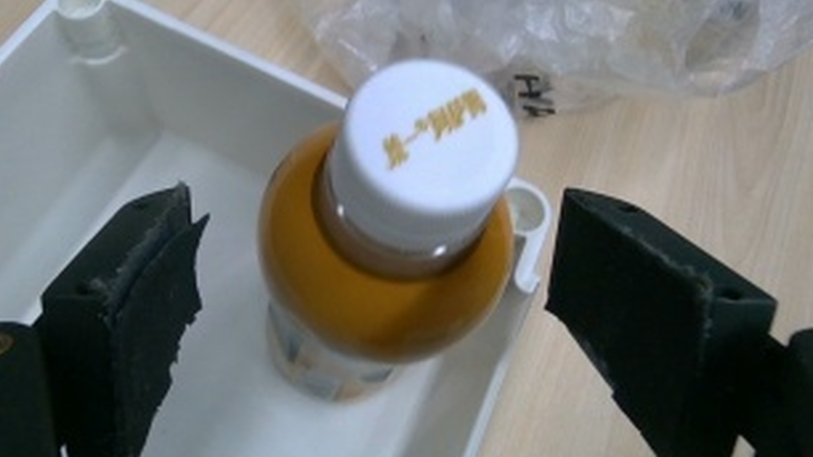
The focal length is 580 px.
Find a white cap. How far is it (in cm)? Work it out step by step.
Pixel: (429, 144)
Edges: (393, 248), (453, 67)
Span in the image = √((453 - 393)² + (248 - 67)²) = 191 px
Physical span ≈ 3.3 cm
Depth = focal length × physical span / span in the image = 580 × 3.3 / 191 = 10.0 cm
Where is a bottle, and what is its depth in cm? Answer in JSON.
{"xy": [383, 224], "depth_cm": 9.7}
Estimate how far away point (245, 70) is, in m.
0.20
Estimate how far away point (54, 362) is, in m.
0.07
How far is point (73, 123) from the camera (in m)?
0.24
